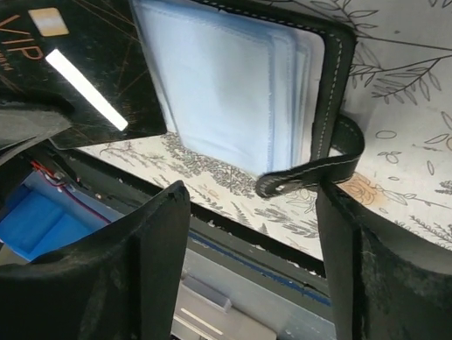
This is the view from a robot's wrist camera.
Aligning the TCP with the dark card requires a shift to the left.
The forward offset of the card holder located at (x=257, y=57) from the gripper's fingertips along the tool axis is 2.3 cm.
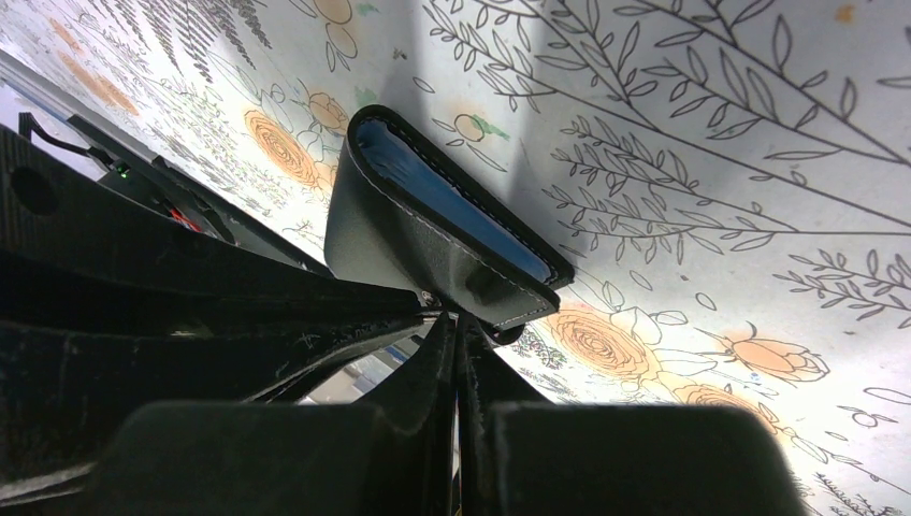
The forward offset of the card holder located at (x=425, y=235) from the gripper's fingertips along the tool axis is 0.6 cm.
